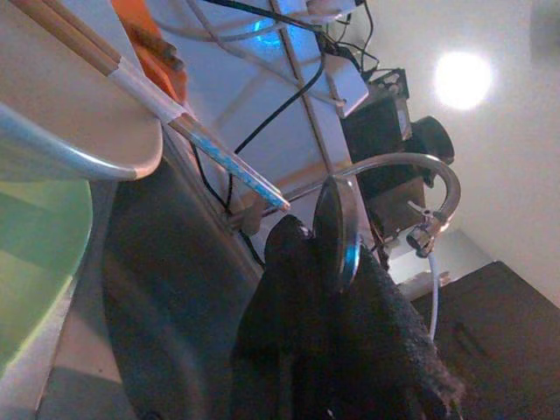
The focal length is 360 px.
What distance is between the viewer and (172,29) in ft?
1.417

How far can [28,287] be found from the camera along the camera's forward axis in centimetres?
12.4

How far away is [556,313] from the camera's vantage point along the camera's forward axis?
577mm

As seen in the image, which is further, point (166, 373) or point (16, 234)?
point (166, 373)

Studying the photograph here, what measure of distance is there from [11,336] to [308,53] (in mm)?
465

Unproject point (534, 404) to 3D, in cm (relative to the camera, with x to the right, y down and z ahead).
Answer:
(36.4, 27.7, 50.4)

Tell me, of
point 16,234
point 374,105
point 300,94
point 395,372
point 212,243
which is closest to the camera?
point 395,372

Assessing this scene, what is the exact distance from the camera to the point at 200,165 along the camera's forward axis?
21.00 inches

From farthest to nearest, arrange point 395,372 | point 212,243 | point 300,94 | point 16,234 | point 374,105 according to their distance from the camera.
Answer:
point 374,105 → point 212,243 → point 300,94 → point 16,234 → point 395,372

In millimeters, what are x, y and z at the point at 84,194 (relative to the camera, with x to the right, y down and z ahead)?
(-95, -8, 169)

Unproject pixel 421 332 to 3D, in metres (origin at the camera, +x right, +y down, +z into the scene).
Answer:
(0.025, 0.021, 0.063)

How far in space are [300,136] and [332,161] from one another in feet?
0.228

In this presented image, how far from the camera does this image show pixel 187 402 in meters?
0.551

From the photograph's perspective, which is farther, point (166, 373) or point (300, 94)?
point (166, 373)

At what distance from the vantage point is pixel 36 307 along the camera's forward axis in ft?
0.406

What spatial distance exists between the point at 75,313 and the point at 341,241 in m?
0.134

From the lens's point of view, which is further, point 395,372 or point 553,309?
point 553,309

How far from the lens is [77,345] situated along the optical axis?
145 millimetres

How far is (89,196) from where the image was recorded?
17.1cm

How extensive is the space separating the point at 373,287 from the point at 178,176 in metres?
0.413

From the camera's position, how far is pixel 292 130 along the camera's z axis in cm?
54.3

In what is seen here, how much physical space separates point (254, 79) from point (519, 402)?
604 millimetres

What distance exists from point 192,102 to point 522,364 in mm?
634
